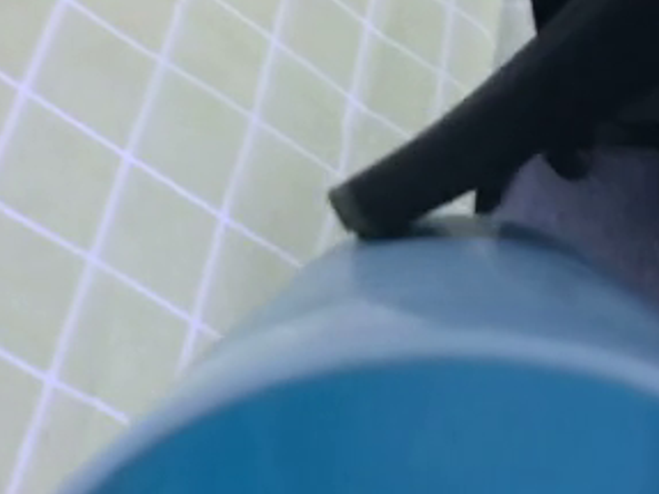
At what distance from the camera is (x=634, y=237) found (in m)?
2.03

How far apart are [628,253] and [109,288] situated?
166.6 cm

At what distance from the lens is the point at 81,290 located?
0.40 meters

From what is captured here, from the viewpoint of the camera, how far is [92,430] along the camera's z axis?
1.263ft

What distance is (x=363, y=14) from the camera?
0.56 meters

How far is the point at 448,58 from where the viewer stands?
582 mm

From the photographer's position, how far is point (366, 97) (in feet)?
1.75

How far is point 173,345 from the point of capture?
418 mm

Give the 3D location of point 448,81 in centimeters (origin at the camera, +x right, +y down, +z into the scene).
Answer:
(4.9, -6.7, 57.4)

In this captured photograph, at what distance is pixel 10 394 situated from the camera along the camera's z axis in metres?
0.37

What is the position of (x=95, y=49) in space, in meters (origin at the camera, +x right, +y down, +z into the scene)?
(-0.074, -0.063, 0.450)

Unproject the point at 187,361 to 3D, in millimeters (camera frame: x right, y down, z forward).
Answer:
(-43, 35, 418)

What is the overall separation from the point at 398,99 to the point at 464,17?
0.251ft

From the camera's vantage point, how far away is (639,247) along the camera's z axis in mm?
2031

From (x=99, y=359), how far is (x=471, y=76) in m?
0.25
